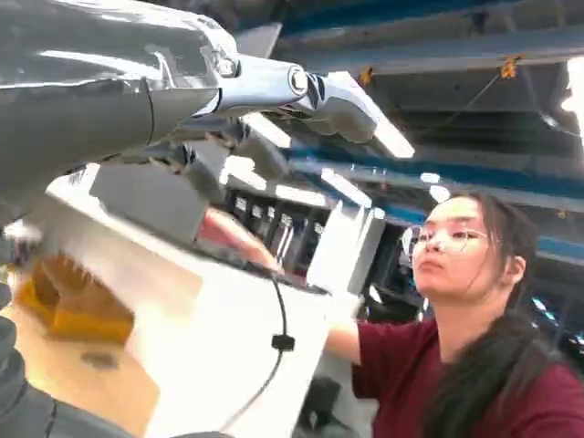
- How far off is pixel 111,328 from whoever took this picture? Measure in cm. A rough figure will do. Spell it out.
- Seventy-five centimetres.
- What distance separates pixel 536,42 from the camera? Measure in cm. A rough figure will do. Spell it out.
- Two hundred ten centimetres.
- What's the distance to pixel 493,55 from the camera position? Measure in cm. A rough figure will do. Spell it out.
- Two hundred twenty centimetres.
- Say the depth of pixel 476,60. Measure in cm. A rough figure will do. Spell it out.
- Two hundred twenty-seven centimetres.
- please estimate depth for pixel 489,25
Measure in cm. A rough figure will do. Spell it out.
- Two hundred twenty-eight centimetres.
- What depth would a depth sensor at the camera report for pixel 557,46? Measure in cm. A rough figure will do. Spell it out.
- Two hundred four centimetres.
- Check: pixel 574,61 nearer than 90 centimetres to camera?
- No.
